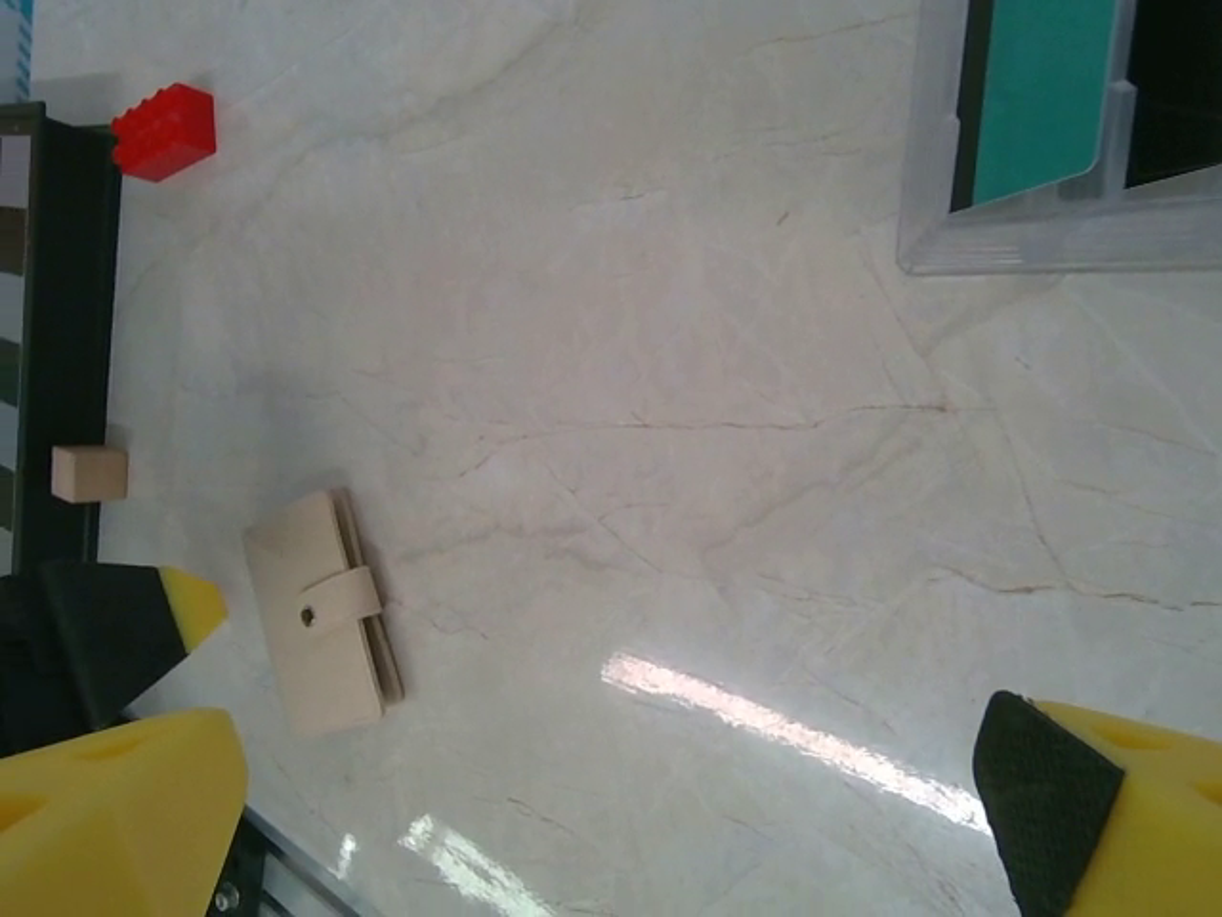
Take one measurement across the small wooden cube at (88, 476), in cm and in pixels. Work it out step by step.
Physical span: about 3.5 cm
Edge pixels: (88, 446), (88, 503)
Apparent span = 503 - 446 = 57 px
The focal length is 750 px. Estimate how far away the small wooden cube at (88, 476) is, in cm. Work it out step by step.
Distance from the camera = focal length * physical span / apparent span = 750 * 3.5 / 57 = 46.1 cm
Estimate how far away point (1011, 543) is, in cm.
20.3
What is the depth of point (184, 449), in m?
0.429
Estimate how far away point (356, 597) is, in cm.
32.9
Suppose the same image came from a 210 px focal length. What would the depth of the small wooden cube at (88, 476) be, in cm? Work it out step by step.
Distance from the camera = focal length * physical span / apparent span = 210 * 3.5 / 57 = 12.9 cm
